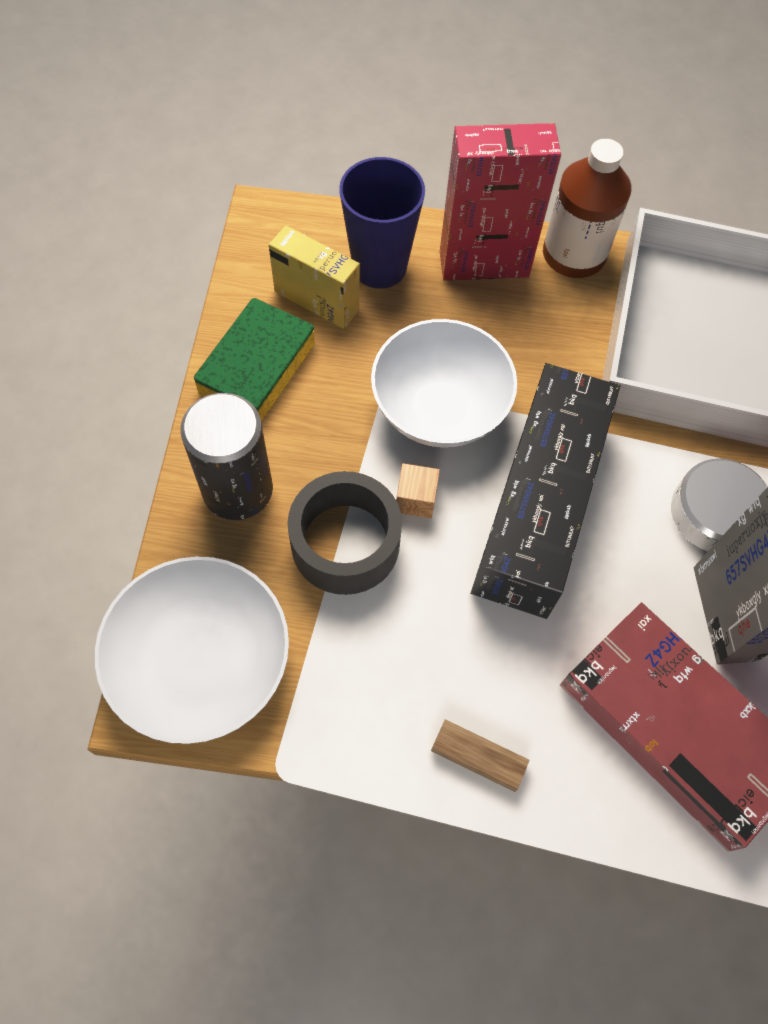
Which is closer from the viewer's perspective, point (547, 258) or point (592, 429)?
point (592, 429)

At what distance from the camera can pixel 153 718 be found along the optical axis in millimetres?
750

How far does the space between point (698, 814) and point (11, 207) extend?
1836 millimetres

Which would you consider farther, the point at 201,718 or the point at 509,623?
the point at 509,623

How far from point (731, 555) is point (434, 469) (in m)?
0.263

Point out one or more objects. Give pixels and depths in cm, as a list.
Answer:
- block (417,490): 82.3 cm
- bowl (191,650): 78.9 cm

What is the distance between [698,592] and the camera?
82.7 centimetres

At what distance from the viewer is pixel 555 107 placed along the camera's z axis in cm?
211.7

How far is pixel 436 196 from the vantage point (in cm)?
199.5

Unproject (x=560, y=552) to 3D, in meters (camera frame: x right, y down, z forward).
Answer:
(0.147, 0.034, 0.762)

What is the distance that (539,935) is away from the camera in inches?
54.70

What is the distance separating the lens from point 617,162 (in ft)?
2.810

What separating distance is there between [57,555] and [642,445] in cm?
111.8

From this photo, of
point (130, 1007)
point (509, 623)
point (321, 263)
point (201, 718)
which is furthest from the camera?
point (130, 1007)

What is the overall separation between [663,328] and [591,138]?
1.324 metres

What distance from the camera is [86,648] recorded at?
155.6 cm

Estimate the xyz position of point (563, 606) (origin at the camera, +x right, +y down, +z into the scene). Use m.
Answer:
(0.160, 0.084, 0.818)

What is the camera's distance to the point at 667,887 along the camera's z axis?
1.422m
